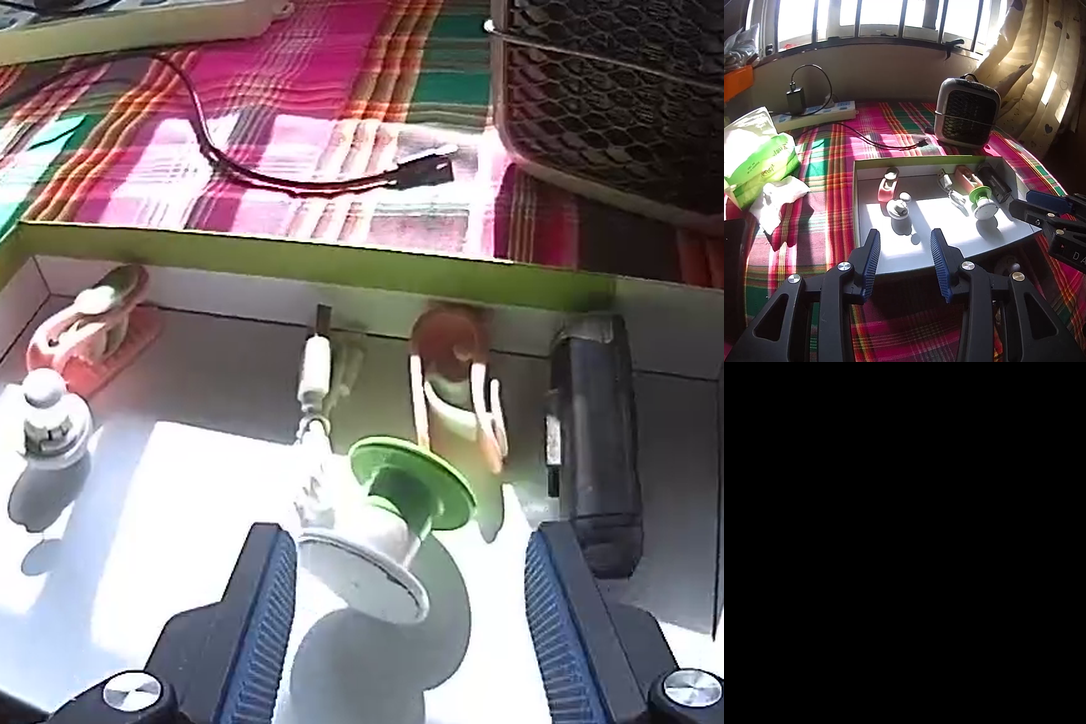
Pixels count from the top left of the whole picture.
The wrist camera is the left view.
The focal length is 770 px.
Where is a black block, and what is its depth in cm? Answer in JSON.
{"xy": [588, 430], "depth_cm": 18.0}
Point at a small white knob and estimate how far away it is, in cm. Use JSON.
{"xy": [54, 419], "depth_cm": 20.6}
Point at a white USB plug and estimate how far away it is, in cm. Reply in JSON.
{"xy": [319, 373], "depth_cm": 21.3}
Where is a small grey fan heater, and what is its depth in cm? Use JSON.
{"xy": [664, 13], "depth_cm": 21.4}
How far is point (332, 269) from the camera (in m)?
0.227
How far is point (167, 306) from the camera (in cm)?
25.7
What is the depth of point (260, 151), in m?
0.328
